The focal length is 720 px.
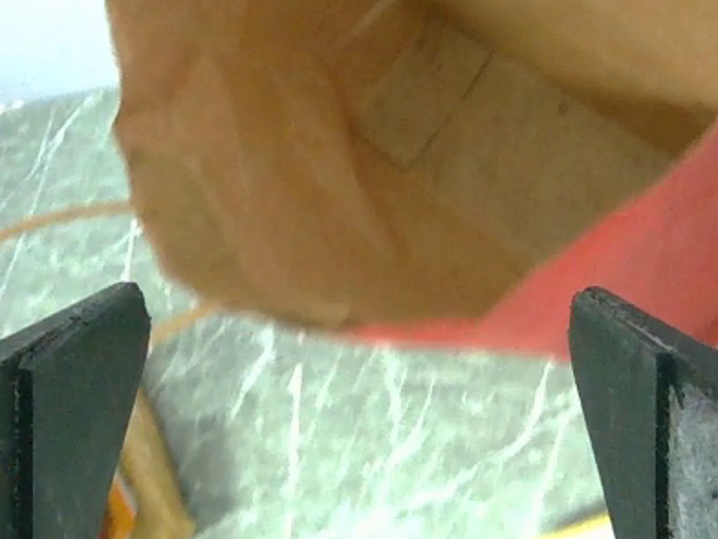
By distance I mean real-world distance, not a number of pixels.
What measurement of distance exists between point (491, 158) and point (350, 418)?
22.3 centimetres

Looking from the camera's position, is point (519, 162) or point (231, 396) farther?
point (231, 396)

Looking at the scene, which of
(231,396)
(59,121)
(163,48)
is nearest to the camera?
(163,48)

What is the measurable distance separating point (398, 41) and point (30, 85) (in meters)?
0.496

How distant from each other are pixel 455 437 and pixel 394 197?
0.173 metres

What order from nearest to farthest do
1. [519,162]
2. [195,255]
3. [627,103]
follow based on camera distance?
[195,255] → [627,103] → [519,162]

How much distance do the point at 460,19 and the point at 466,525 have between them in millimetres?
354

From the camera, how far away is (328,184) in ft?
1.482

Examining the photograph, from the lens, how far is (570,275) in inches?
8.36

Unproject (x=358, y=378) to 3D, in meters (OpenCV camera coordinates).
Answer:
(0.000, 0.082, 0.560)

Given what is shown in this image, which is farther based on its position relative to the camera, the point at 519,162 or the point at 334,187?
the point at 519,162

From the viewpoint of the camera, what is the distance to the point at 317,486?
570 mm

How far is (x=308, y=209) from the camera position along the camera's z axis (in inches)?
16.45

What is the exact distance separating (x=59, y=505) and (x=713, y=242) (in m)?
0.248

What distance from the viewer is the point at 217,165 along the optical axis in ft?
1.198

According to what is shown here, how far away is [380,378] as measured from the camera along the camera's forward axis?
1.801 feet

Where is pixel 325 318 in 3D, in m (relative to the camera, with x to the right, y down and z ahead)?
(-0.013, 0.018, 0.278)

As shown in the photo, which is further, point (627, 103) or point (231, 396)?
point (231, 396)

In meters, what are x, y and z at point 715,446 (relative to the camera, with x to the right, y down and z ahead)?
(0.043, 0.021, 0.087)

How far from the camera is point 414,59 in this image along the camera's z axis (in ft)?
1.771

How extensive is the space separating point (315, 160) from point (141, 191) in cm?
14.4

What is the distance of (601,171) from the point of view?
0.469 metres

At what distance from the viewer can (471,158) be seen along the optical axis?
519 mm
